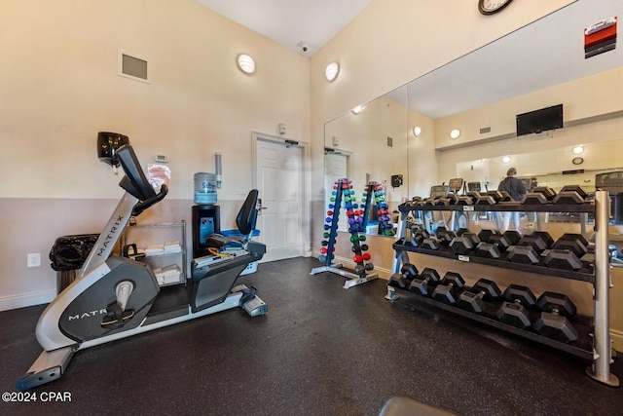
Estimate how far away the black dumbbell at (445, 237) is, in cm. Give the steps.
Endpoints: (436, 229), (451, 241)
Actual size ≈ 17.9 cm
Apparent size = √((451 − 436)² + (241 − 229)²) = 19 px
Focal length ≈ 230 px
Distance = focal length × actual size ÷ apparent size = 230 × 17.9 ÷ 19 = 216.7 cm
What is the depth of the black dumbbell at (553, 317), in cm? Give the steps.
Endpoints: (555, 292), (555, 340)
Actual size ≈ 30.9 cm
Apparent size = 340 − 292 = 48 px
Distance = focal length × actual size ÷ apparent size = 230 × 30.9 ÷ 48 = 148.1 cm
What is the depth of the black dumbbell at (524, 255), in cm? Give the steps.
Endpoints: (506, 256), (538, 257)
Actual size ≈ 22.6 cm
Apparent size = √((538 − 506)² + (257 − 256)²) = 32 px
Distance = focal length × actual size ÷ apparent size = 230 × 22.6 ÷ 32 = 162.4 cm
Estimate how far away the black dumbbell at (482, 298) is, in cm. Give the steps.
Endpoints: (457, 296), (501, 296)
Actual size ≈ 35.8 cm
Apparent size = 501 − 457 = 44 px
Distance = focal length × actual size ÷ apparent size = 230 × 35.8 ÷ 44 = 187.1 cm
